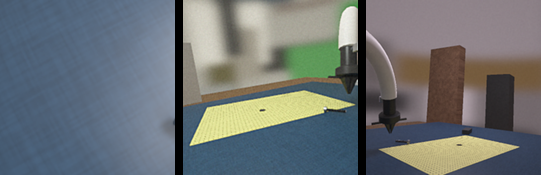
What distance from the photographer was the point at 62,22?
18.2 centimetres

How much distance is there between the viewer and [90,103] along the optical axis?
0.575ft

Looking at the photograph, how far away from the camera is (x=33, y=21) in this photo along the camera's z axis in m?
0.183

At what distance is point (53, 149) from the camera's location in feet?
0.566
